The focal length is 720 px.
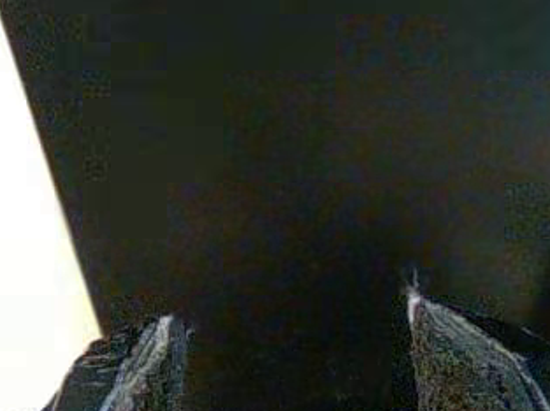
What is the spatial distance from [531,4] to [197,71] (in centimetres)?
14.8

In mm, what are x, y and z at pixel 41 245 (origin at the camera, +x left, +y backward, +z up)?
(104, -312, -18)

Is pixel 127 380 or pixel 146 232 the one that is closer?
pixel 127 380

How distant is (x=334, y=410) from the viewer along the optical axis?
451 millimetres

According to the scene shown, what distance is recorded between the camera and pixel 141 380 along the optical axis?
80 millimetres

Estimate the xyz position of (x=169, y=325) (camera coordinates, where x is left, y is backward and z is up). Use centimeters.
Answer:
(1.5, -9.9, -1.7)

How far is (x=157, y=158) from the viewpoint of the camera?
289 mm

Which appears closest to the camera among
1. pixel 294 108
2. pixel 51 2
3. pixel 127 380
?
pixel 127 380

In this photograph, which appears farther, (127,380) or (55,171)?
(55,171)

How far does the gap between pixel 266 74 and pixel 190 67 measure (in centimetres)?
3.2

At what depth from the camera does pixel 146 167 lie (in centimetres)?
29.1

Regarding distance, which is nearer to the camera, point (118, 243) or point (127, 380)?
point (127, 380)

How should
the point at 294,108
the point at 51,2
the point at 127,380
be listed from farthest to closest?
1. the point at 294,108
2. the point at 51,2
3. the point at 127,380

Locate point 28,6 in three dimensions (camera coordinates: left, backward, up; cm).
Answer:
(8.1, -23.5, 6.5)

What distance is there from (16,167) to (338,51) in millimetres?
137

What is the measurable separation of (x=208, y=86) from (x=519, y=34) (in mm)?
142

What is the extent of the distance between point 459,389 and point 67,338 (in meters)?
0.29

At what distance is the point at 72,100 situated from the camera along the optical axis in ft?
0.86

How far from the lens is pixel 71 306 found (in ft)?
1.10

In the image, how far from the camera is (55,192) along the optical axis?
0.28 metres

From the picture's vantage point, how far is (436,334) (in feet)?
0.32

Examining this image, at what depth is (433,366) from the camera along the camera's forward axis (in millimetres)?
100
